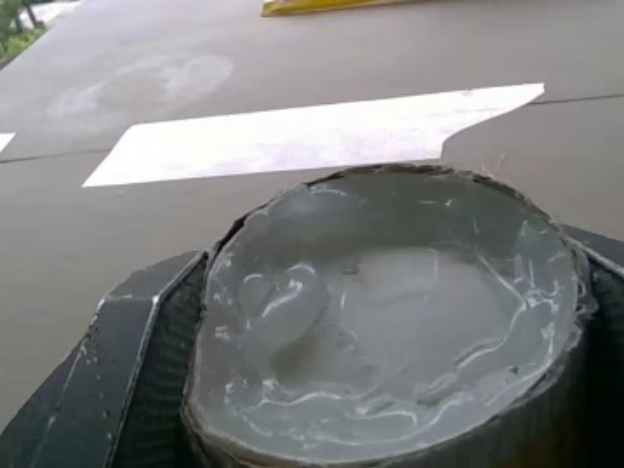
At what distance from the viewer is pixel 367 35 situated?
0.422m

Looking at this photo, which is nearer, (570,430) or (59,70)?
(570,430)

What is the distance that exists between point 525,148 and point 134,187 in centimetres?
17.5

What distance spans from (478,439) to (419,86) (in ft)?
0.972

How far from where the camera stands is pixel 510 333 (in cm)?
7.7

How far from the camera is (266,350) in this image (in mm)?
82

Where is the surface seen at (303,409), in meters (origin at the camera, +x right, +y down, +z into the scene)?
(-0.001, 0.019, 0.075)

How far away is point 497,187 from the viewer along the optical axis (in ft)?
0.309

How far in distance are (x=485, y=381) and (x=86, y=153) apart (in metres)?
0.327

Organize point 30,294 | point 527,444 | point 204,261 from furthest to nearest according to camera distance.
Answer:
point 30,294 → point 204,261 → point 527,444

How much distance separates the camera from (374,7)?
463mm

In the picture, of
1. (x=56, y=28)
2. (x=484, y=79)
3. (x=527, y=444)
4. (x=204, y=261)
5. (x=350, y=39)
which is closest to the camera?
(x=527, y=444)

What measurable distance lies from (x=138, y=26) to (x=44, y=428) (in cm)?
52.6

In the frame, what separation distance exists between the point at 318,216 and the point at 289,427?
0.113 feet

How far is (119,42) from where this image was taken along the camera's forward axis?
525 millimetres

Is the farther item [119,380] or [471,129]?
[471,129]

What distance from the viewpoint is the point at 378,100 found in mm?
342

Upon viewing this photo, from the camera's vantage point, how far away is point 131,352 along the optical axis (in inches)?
2.91

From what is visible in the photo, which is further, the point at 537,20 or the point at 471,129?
the point at 537,20

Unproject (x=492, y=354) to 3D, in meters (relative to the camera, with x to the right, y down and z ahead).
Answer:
(0.020, 0.013, 0.076)

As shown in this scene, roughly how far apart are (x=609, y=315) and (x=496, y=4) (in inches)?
15.12

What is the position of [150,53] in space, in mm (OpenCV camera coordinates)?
(-114, -128, 484)

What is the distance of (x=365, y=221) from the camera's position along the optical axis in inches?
3.81
